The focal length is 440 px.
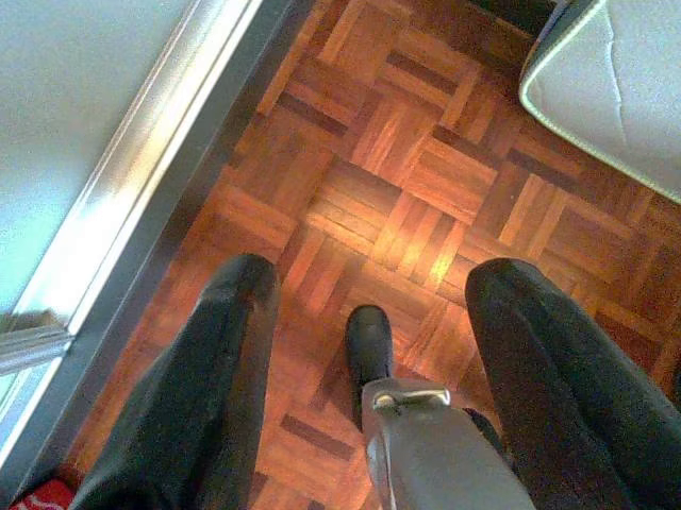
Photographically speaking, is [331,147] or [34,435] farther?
[331,147]

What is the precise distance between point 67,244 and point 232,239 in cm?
21.8

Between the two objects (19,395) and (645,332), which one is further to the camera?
(645,332)

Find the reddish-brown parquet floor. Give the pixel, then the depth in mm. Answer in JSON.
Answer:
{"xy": [362, 138], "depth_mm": 687}

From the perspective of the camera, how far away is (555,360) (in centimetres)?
6.8

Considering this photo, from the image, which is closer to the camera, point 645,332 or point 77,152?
point 77,152

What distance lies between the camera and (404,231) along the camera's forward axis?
682 mm

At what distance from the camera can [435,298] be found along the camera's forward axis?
677 millimetres

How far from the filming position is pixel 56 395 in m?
0.539

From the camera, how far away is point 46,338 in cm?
50.1

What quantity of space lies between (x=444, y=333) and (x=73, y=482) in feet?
1.901

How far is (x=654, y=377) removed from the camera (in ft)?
2.241

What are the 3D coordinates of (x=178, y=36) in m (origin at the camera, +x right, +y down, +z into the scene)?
(-0.203, -0.266, 0.530)

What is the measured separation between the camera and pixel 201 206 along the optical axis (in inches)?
25.75

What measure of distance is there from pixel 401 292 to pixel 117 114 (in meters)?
0.453

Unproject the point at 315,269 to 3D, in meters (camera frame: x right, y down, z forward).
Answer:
(-0.044, 0.026, 0.670)

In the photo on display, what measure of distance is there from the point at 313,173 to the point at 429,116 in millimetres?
208

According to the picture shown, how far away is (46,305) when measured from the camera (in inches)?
20.42
